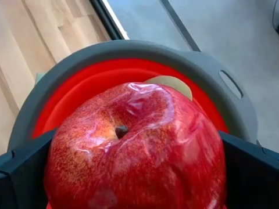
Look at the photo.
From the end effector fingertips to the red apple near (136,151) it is 4.4 centimetres.
